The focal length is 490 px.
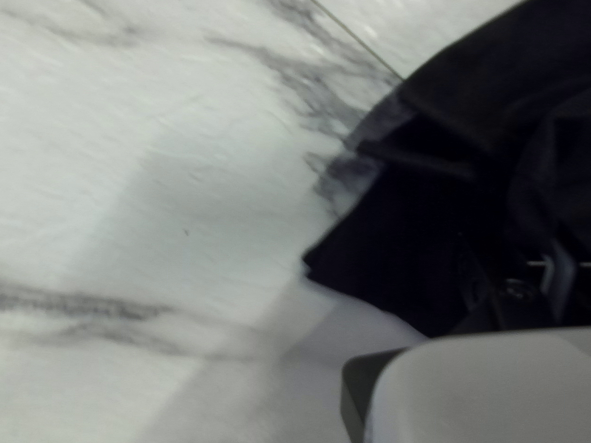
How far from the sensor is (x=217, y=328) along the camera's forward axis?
0.679 feet

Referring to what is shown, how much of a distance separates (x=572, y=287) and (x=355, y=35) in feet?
0.310

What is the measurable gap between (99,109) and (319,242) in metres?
0.092

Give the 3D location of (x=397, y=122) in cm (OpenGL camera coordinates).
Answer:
(3.5, 3.4, -16.8)

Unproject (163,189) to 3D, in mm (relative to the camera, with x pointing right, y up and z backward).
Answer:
(-44, 11, -166)

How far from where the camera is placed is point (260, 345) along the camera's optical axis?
218 mm

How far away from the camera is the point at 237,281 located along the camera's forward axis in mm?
195

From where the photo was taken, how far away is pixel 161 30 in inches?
5.44

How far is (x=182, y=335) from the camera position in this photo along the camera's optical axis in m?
0.205

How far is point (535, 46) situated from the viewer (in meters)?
0.158

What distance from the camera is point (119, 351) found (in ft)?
0.662

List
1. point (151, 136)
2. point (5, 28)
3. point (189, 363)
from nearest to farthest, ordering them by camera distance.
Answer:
point (5, 28), point (151, 136), point (189, 363)

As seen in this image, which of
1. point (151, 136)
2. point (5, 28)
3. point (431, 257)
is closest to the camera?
point (5, 28)

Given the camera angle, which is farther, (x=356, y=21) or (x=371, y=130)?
(x=371, y=130)

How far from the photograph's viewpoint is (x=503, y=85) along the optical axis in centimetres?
16.0

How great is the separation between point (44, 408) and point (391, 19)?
0.205 meters

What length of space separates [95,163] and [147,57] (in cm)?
3.8

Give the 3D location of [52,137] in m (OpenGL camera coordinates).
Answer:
(-0.073, 0.025, -0.149)

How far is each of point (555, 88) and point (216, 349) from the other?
16.5cm

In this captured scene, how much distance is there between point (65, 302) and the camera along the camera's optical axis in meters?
0.182

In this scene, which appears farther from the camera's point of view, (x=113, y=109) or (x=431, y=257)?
(x=431, y=257)

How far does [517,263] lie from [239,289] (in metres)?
0.112

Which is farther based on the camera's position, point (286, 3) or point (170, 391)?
point (170, 391)
